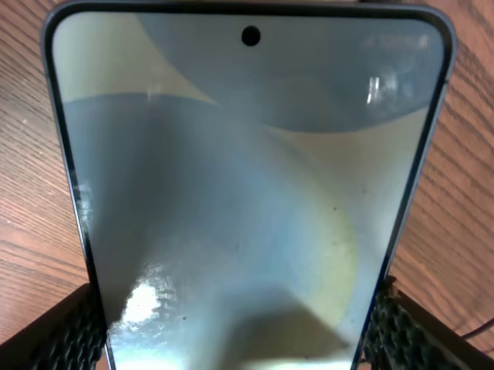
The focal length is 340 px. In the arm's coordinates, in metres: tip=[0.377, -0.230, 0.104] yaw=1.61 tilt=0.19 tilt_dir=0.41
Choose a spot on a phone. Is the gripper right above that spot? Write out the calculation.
Phone: at (246, 185)
Where the gripper would land: (223, 303)
Gap right in the picture ≈ 0.005 m
Gap up in the picture ≈ 0.042 m
Picture right, in the arm's axes = (cos(yaw), sin(yaw)) = (cos(1.61), sin(1.61)) = (-0.039, 0.999)
Picture up, in the arm's axes = (-sin(yaw), cos(yaw)) = (-0.999, -0.039)
Move = gap right · picture right + gap up · picture up = 0.005 · (-0.039, 0.999) + 0.042 · (-0.999, -0.039) = (-0.042, 0.003) m
Target = tip + move = (0.377, -0.230) + (-0.042, 0.003) = (0.335, -0.227) m
Length of the move = √((-0.042)² + 0.003²) = 0.042 m
Lined up (within 0.02 m)? 0.042 ≥ 0.02, so no
